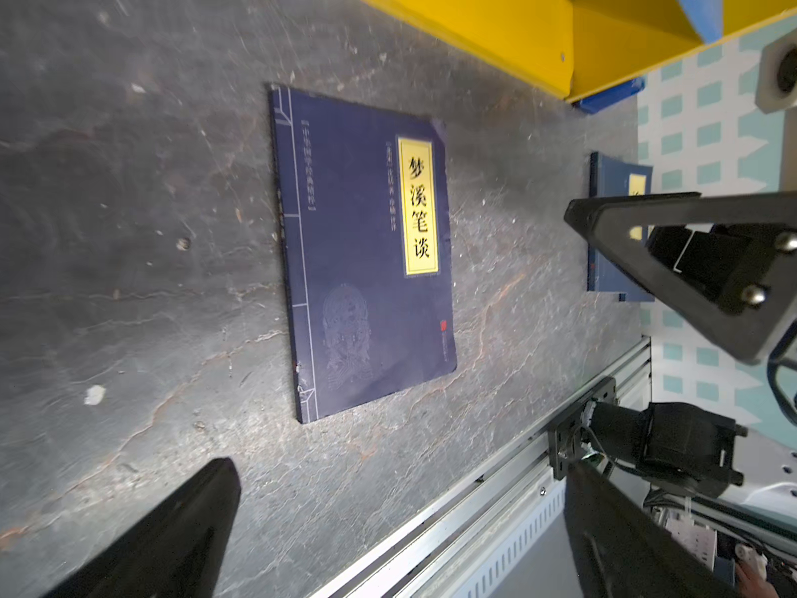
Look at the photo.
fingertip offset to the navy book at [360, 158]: Left 2.4 centimeters / up 6.1 centimeters / forward 17.4 centimeters.
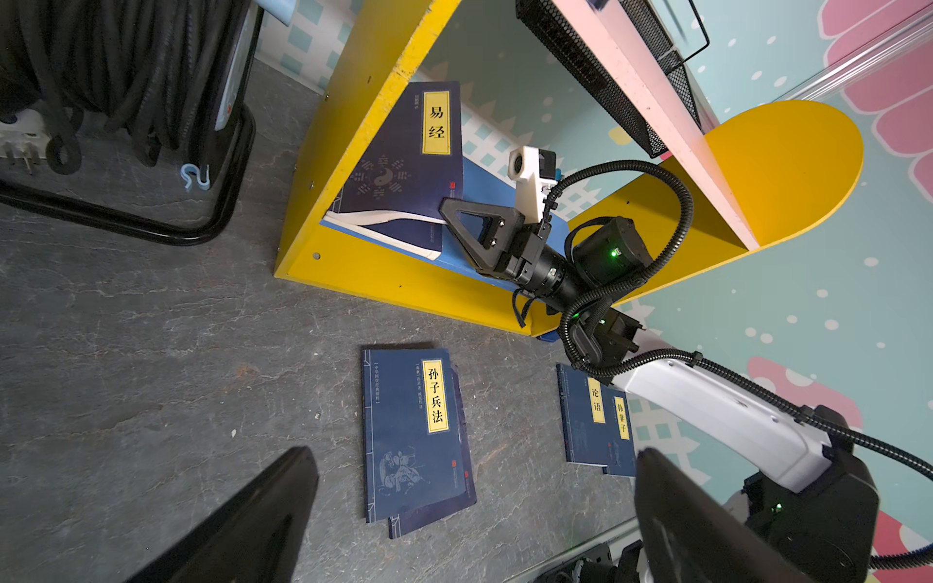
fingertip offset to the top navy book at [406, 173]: Left 6.6 centimeters / up 3.1 centimeters / forward 28.4 centimeters.
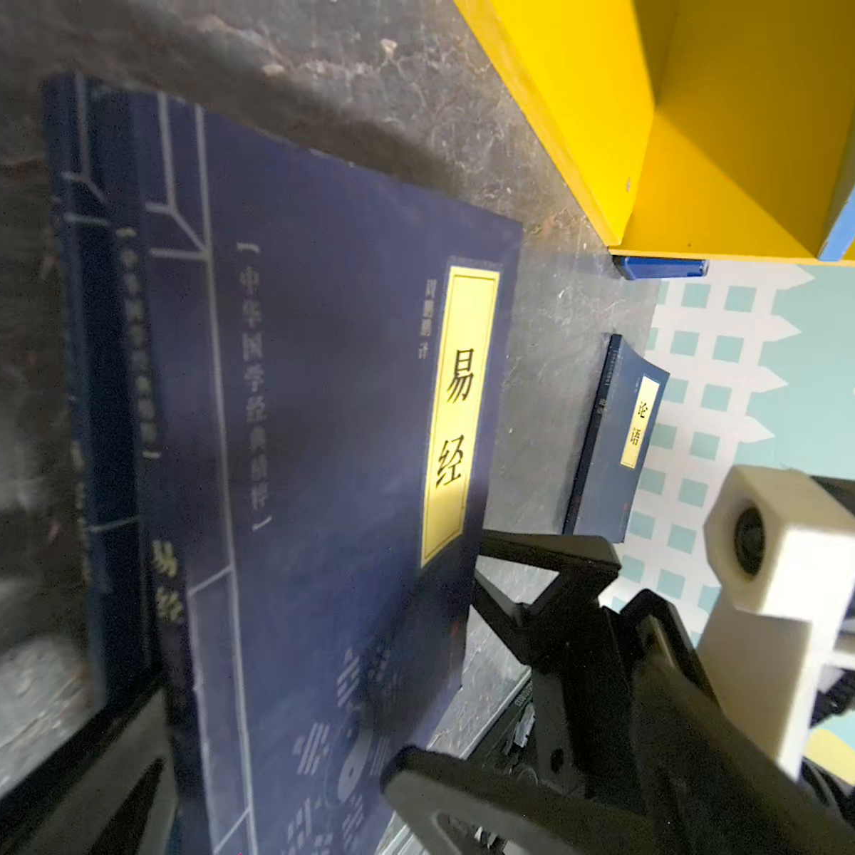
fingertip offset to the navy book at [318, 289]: Left 1.7 centimeters / up 6.7 centimeters / forward 3.0 centimeters.
